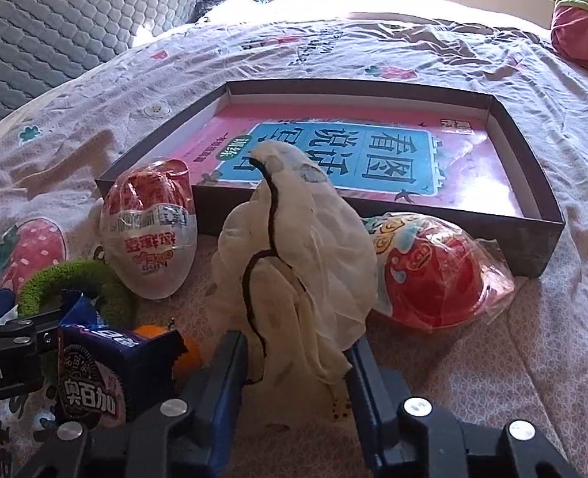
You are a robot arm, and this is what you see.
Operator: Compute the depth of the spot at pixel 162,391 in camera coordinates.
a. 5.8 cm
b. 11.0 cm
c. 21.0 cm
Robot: b. 11.0 cm
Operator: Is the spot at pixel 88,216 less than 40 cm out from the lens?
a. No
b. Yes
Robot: b. Yes
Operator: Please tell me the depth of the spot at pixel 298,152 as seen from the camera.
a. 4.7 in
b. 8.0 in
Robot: a. 4.7 in
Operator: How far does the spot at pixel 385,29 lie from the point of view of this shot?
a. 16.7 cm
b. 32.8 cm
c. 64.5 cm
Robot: c. 64.5 cm
